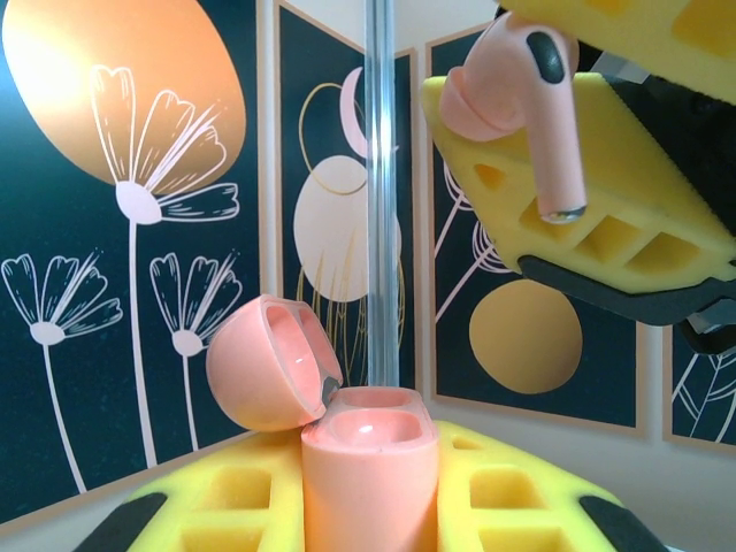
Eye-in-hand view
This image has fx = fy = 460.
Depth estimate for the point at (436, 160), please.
78.8 cm

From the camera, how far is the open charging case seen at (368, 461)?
6.5 cm

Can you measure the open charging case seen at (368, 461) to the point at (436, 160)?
76.9 cm

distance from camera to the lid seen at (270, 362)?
7.5 cm

